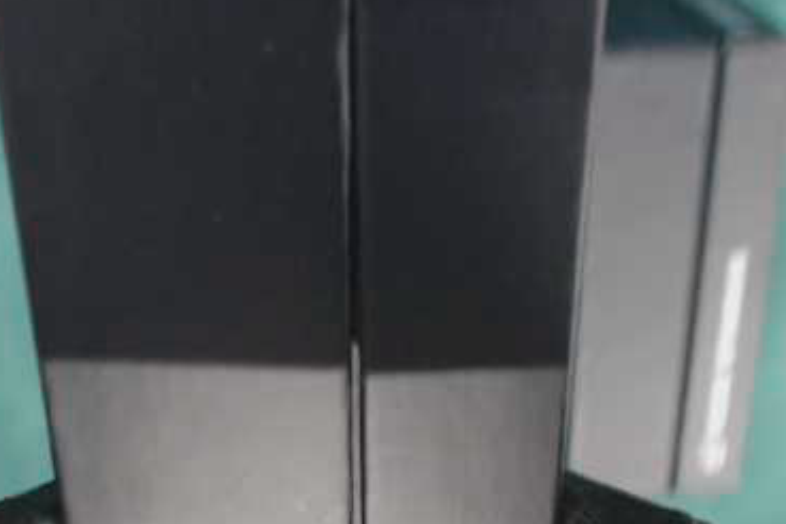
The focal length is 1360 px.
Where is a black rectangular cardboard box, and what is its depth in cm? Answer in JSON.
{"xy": [473, 43], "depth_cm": 12.1}
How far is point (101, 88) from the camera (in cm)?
12.2
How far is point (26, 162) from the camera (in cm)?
12.5
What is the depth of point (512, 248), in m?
0.131
